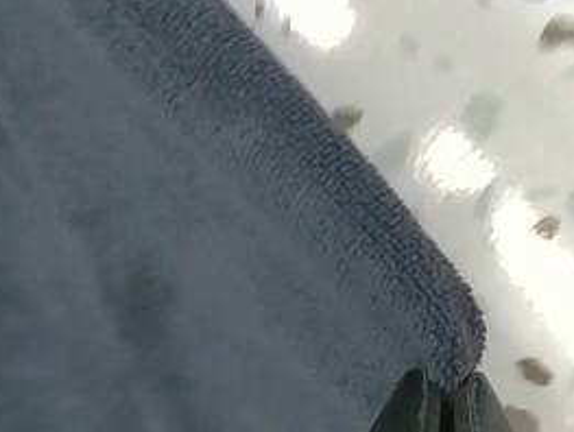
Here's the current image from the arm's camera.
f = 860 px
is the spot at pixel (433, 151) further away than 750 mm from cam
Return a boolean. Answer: False
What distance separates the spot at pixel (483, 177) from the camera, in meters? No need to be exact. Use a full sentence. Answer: The camera sees the spot at pixel (483, 177) at a depth of 0.31 m.
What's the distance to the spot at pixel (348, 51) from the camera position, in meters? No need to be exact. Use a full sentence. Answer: In camera coordinates, the spot at pixel (348, 51) has a depth of 0.32 m.
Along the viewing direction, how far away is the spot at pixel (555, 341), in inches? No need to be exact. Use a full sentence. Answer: In this image, the depth of the spot at pixel (555, 341) is roughly 12 in.
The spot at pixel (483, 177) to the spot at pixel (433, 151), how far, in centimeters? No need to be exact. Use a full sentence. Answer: The 3D distance between the spot at pixel (483, 177) and the spot at pixel (433, 151) comes to 2 cm.
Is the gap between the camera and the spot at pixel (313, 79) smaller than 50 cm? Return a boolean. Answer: True
